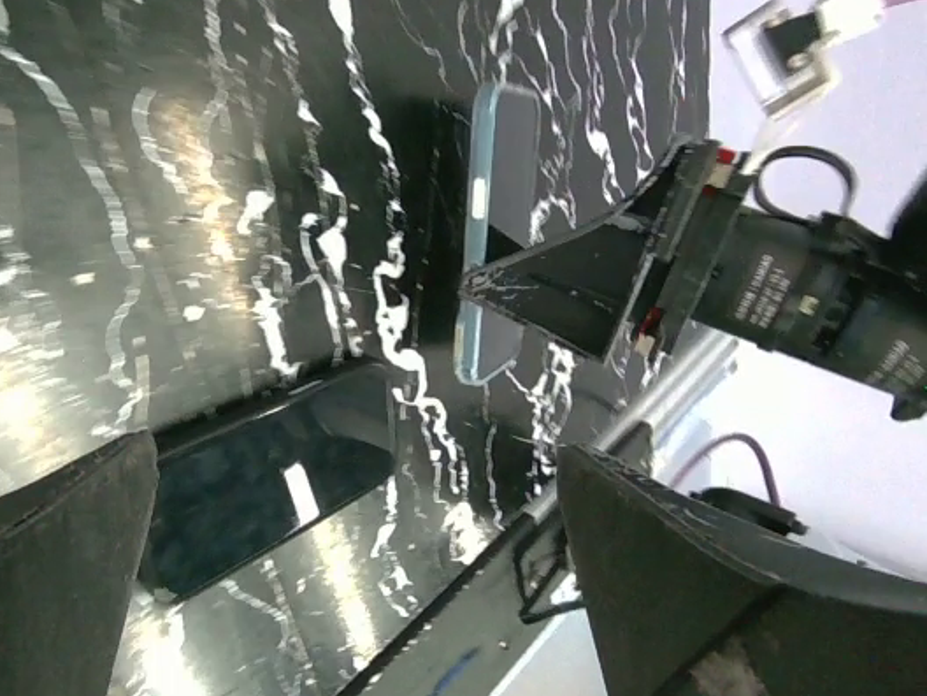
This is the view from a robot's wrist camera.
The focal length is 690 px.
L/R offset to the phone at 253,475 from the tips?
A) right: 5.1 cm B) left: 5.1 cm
B
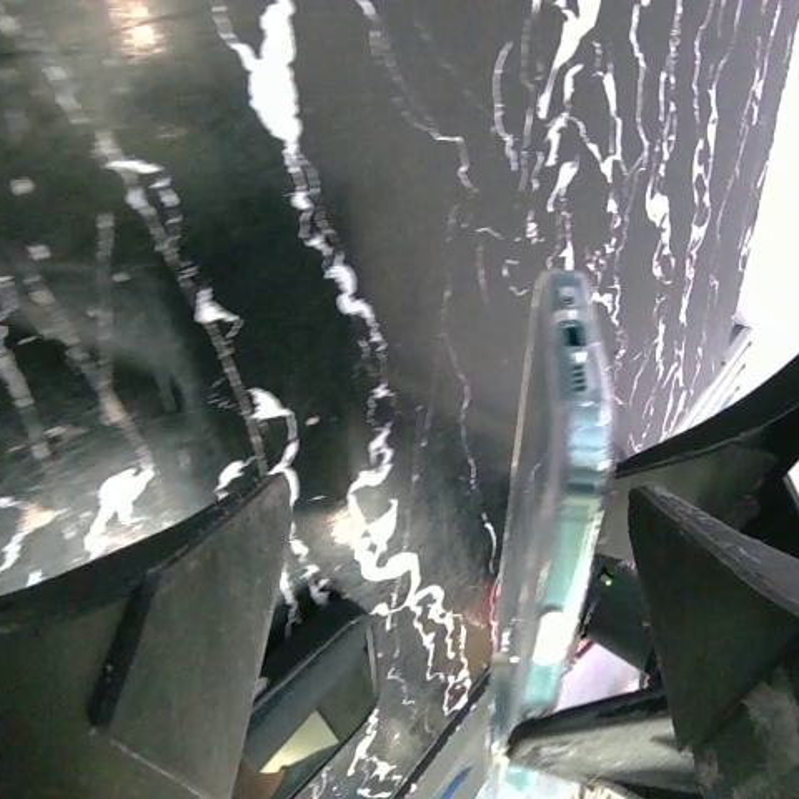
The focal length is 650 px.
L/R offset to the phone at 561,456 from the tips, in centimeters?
right: 1.8 cm
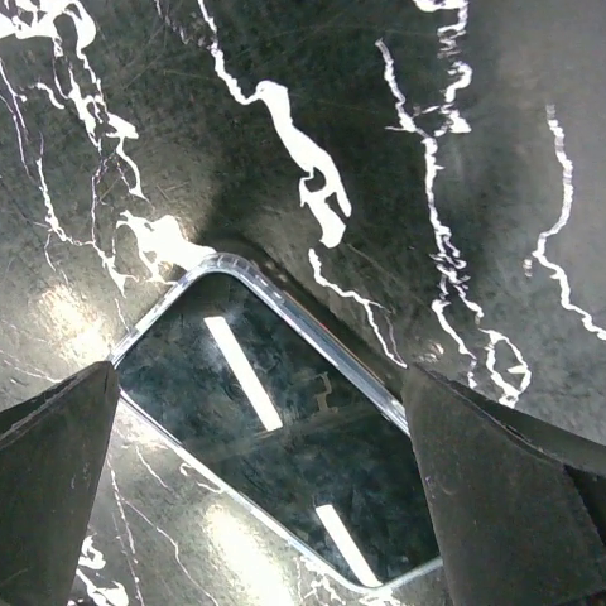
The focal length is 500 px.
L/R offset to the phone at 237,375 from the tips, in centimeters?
left: 0.7 cm
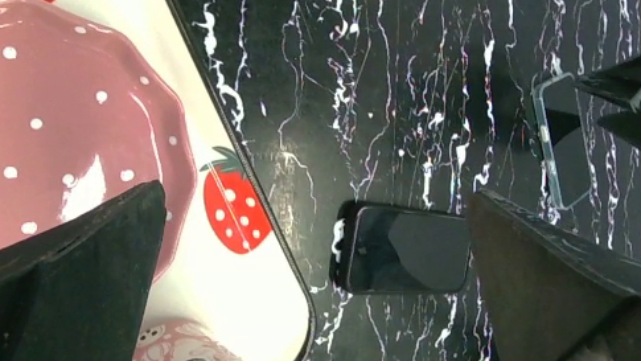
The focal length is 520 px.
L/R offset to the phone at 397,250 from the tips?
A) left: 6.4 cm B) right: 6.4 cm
B
